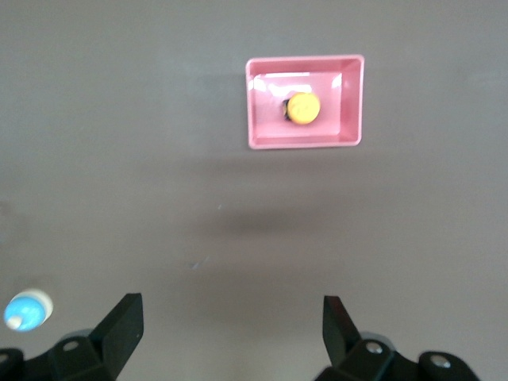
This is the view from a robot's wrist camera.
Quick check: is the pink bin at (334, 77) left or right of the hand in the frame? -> right
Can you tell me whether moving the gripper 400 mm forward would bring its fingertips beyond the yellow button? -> yes
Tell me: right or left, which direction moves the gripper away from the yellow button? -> left
